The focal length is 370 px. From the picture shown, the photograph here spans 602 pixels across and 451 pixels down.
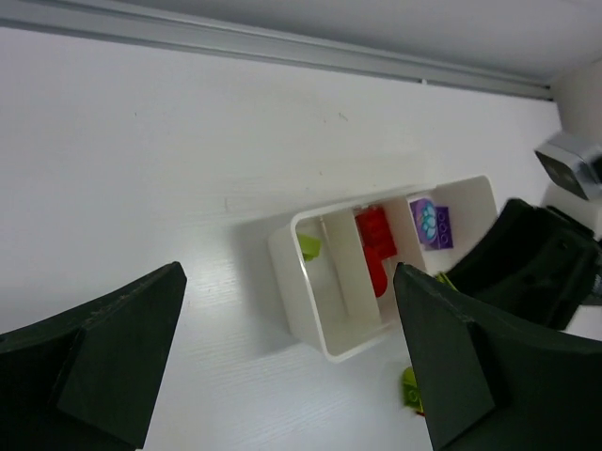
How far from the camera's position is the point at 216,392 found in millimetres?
370

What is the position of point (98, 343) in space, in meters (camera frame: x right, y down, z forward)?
(-0.050, 0.029, 0.089)

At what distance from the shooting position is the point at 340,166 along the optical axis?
0.486 metres

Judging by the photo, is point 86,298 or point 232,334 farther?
point 232,334

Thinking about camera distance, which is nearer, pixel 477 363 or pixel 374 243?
pixel 477 363

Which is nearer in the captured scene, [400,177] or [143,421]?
[143,421]

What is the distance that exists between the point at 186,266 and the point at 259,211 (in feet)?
0.330

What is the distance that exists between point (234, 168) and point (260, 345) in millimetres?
197

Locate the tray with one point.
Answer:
(310, 283)

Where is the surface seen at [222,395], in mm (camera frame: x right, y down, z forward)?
(-83, 172, 372)

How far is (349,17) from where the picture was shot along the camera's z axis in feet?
1.557

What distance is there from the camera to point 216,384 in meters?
0.371

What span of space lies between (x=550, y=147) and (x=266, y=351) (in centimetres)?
32.4

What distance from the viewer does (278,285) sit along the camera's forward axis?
1.370ft

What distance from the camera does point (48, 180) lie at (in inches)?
12.95

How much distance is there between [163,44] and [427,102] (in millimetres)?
398

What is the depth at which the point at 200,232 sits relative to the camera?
38.7 cm

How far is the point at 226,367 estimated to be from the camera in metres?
0.378
